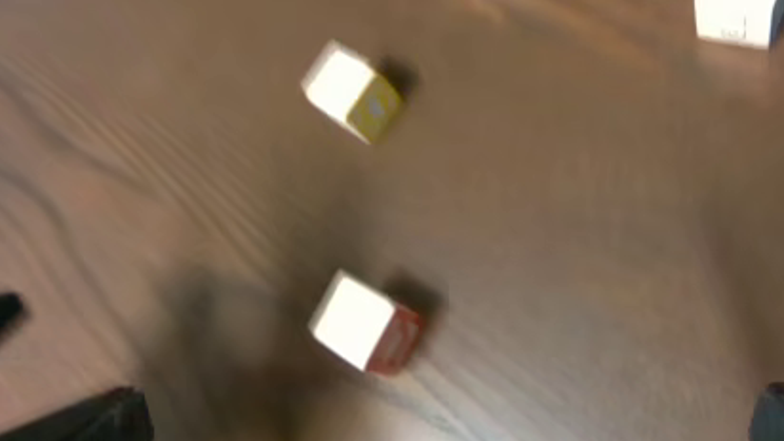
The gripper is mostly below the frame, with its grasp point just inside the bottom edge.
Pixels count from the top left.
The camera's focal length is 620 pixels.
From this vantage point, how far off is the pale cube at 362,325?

25.8 centimeters

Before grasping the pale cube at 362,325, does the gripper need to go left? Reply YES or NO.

YES

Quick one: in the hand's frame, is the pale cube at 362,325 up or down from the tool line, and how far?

down 8.0 centimeters

